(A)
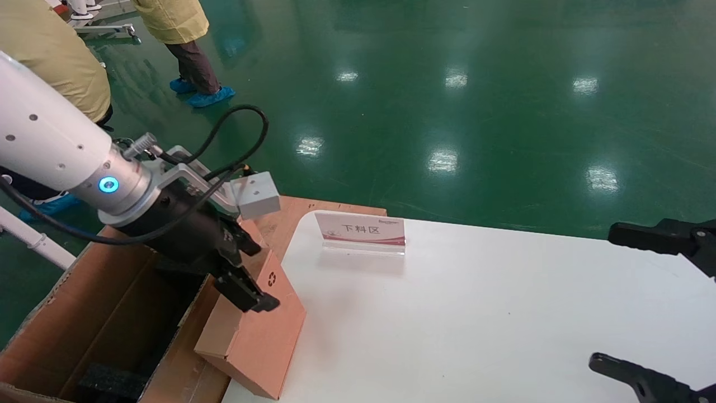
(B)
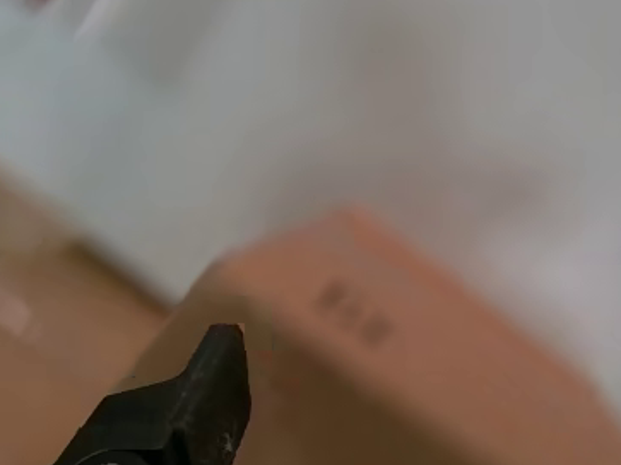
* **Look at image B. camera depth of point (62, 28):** 38 cm
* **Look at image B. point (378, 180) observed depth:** 38 cm
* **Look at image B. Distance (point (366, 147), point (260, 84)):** 6 cm
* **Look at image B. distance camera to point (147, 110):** 38 cm
